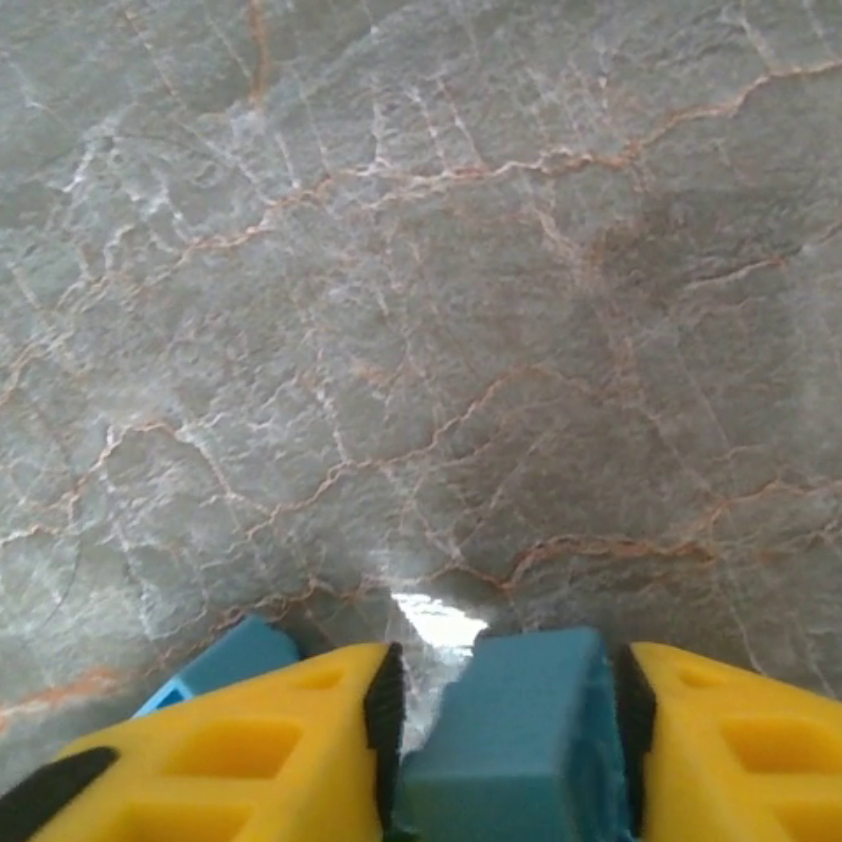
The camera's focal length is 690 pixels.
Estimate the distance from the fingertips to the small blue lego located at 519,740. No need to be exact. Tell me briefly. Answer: Estimated at 13 mm.
